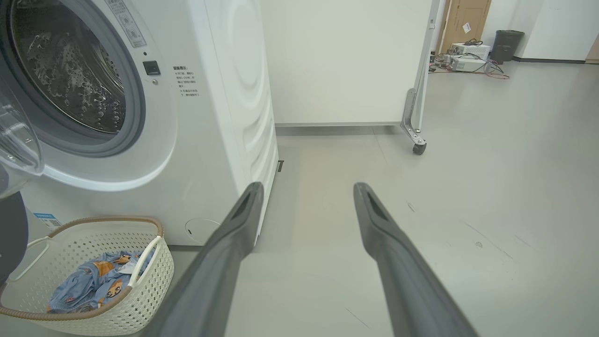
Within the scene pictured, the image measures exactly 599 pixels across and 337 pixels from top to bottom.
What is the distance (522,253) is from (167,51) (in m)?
0.866

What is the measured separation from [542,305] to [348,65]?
918mm

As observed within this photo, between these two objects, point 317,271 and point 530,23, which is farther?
point 530,23

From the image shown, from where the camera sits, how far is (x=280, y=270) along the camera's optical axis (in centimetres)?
56.3

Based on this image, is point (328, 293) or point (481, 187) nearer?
point (328, 293)

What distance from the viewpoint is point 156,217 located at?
53.7 centimetres

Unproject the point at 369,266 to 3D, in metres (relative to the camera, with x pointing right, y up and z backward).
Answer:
(0.177, -0.198, -0.555)

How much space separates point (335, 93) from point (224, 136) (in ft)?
2.302

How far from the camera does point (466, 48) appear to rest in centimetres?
215.1

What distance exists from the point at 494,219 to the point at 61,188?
1113 millimetres

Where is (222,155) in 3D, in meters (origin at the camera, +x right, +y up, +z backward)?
(-0.138, 0.055, -0.423)

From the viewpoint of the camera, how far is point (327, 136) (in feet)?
3.675

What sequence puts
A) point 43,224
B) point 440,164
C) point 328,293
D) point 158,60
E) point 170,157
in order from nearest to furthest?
point 158,60
point 170,157
point 328,293
point 43,224
point 440,164

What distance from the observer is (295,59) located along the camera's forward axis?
89.7cm

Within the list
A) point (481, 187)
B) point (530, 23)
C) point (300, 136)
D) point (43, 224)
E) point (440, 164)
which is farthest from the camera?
point (530, 23)

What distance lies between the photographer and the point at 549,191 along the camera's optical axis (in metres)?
0.709

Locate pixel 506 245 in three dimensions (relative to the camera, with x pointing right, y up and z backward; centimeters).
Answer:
(54.4, -15.5, -56.8)

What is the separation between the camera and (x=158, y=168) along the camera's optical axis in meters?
0.462

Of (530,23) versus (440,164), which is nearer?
(440,164)

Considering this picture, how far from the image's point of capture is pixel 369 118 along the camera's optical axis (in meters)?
1.026

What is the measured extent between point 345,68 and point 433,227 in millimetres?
674

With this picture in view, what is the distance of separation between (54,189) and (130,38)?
413mm

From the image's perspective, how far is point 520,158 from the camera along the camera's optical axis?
869 millimetres
